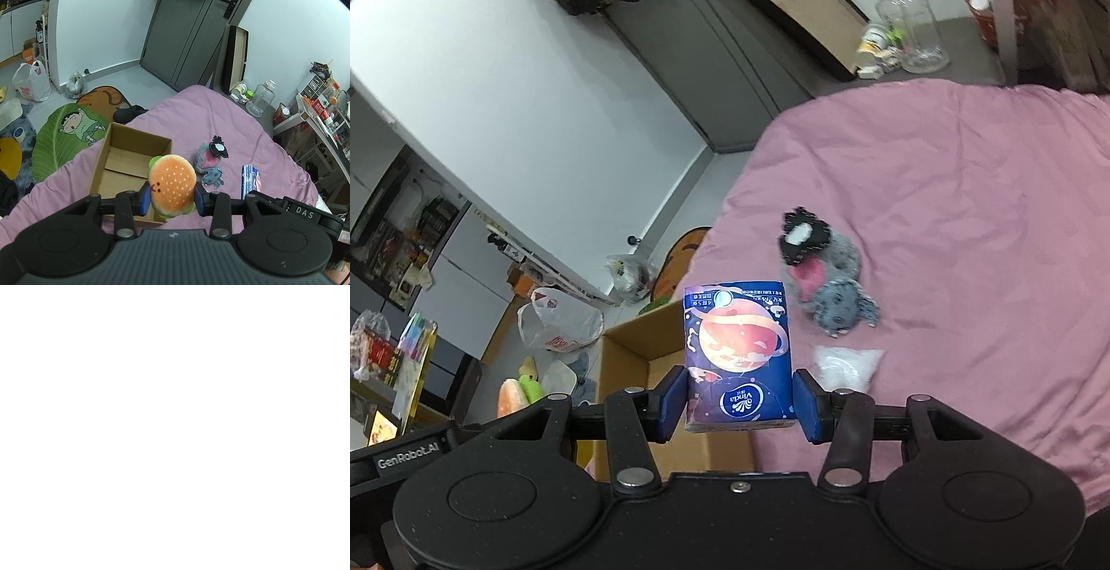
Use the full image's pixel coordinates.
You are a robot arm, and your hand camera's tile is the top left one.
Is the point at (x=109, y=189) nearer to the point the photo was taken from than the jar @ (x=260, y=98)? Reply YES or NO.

YES

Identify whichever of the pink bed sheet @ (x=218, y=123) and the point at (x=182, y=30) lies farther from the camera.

the point at (x=182, y=30)

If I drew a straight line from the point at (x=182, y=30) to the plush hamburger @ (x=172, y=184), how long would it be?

1.391 metres

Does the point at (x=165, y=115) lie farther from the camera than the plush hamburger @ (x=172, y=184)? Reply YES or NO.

YES

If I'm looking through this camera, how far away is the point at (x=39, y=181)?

0.629 metres

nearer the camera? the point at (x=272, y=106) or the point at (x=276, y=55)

the point at (x=276, y=55)

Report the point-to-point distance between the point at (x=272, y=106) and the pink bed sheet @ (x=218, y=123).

0.716 metres

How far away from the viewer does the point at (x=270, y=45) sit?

0.792 metres

